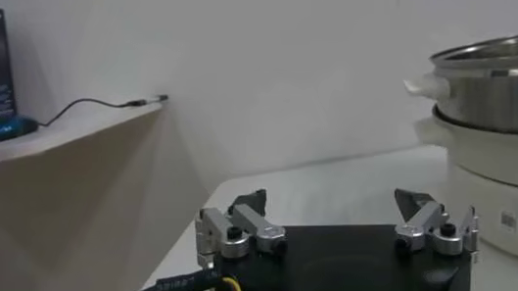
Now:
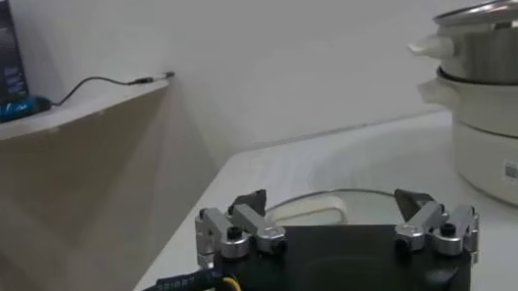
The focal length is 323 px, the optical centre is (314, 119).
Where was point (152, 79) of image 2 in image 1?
[145, 102]
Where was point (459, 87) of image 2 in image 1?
[455, 130]
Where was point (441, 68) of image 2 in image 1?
[436, 107]
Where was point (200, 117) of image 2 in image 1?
[192, 141]
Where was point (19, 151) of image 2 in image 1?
[1, 170]
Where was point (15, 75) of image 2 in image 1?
[3, 93]
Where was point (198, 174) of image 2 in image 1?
[186, 200]
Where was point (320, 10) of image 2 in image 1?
[318, 40]
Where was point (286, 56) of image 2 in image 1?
[282, 84]
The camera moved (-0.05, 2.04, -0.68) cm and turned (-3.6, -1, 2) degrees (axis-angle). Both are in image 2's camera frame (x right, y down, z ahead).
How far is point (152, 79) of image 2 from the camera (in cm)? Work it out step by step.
Match in image 1: (145, 102)
Lens distortion: small
Corrected for the turn = (145, 102) rotated by (3.6, 1, -2) degrees = (151, 88)
Shift in y = 88 - 79 = 9 px, too small to triangulate
Estimated depth ≈ 68.8 cm
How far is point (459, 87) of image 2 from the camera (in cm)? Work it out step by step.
Match in image 1: (455, 130)
Lens distortion: small
Corrected for the turn = (455, 130) rotated by (3.6, 1, -2) degrees = (462, 105)
Shift in y = 105 - 87 = 18 px
Pixels from centre = 105 - 119 = -14 px
Depth = (focal length · move down - pixels from centre · move ahead) / shift = (323 · 2.04 - (-14) · (-0.68)) / 18 = (658.92 - 9.52) / 18 = 649.4 / 18 = 36.1 cm
